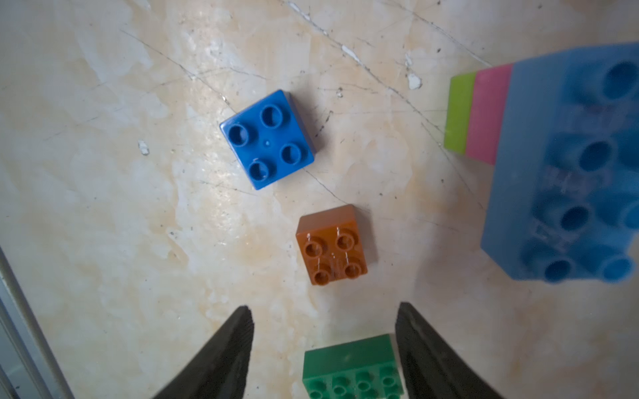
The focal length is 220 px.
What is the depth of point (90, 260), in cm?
14.7
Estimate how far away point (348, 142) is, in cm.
11.9
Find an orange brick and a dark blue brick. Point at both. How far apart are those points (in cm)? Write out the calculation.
Orange brick: at (332, 245), depth ≈ 11.8 cm
Dark blue brick: at (267, 140), depth ≈ 10.1 cm
Gap in the image plane ≈ 5.6 cm
Depth gap = 11.8 − 10.1 = 1.7 cm
Total distance = √(gap in the image plane² + depth gap²) = √(5.6² + 1.7²) = 5.9 cm
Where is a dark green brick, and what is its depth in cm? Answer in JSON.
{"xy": [352, 369], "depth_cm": 14.6}
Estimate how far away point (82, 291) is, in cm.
15.5
